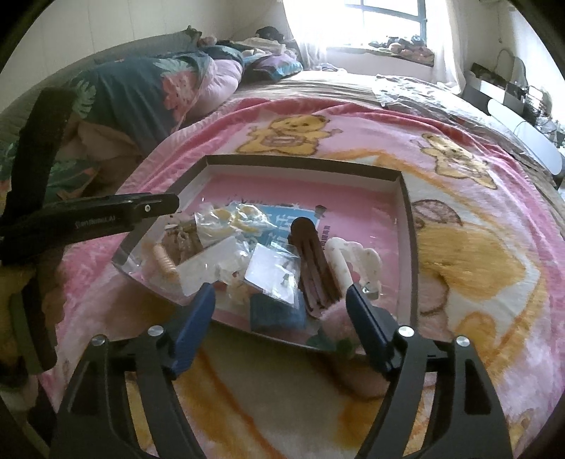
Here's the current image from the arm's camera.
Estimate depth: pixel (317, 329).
16.4 centimetres
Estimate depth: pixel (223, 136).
45.9 centimetres
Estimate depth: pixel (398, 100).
54.2 centimetres
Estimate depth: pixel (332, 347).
12.1 centimetres
